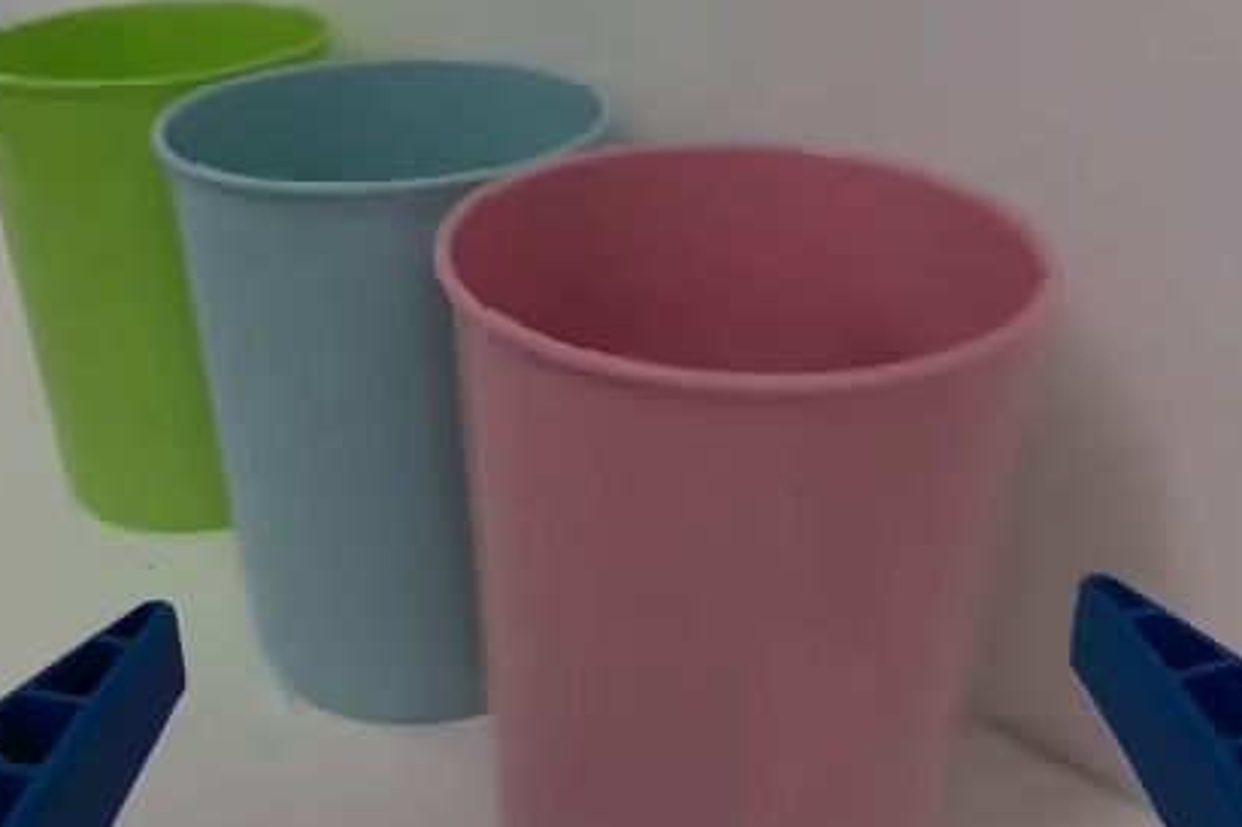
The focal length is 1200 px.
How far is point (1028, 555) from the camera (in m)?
0.426
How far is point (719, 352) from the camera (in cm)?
41.0
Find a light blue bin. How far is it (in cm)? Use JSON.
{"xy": [307, 234], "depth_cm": 36.6}
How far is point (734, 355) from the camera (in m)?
0.411
